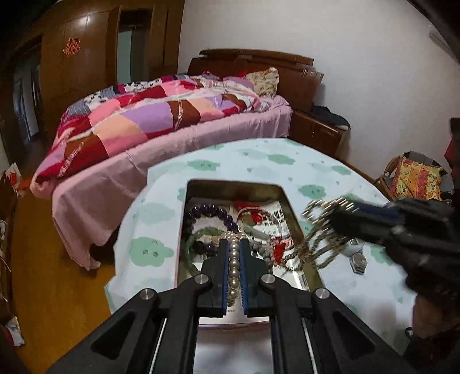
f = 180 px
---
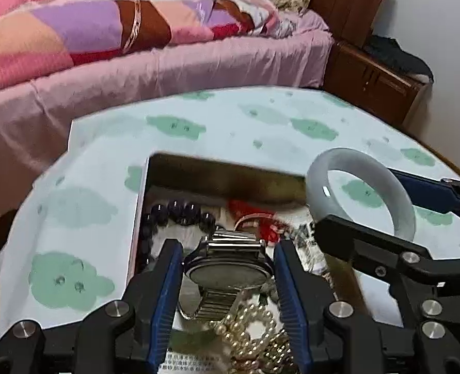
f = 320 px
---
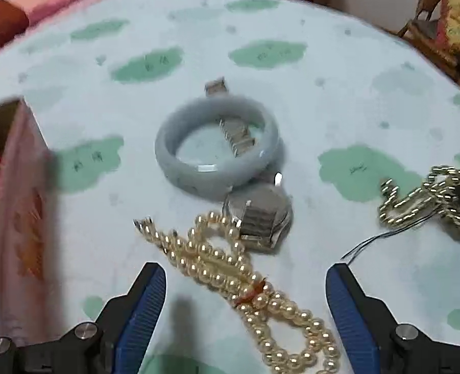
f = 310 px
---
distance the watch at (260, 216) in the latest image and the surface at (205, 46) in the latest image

That's roughly 19.1 cm.

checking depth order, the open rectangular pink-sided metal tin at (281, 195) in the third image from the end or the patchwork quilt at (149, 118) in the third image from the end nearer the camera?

The open rectangular pink-sided metal tin, I think.

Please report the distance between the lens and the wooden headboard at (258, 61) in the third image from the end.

The camera is 156.7 cm from the wooden headboard at (258, 61) in the third image from the end.

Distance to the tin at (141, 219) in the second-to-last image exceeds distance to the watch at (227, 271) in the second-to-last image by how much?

It's 7.4 cm deeper.

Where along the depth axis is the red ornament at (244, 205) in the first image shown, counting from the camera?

It's 28.0 cm away.

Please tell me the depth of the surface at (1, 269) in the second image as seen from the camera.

I'd estimate 21.5 cm.

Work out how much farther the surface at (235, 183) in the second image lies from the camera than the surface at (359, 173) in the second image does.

The surface at (235, 183) in the second image is farther by 8.7 cm.

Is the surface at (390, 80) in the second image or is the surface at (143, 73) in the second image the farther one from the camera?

The more distant is the surface at (390, 80) in the second image.

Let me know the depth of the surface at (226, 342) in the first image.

Maybe 13.3 cm.

